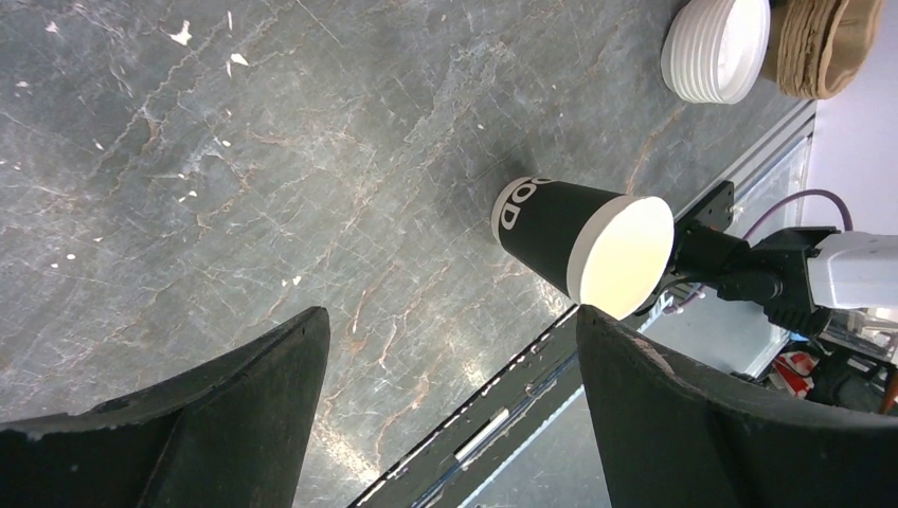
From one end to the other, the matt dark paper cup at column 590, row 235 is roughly 0.12 metres.
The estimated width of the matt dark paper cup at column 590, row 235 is 0.07 metres.
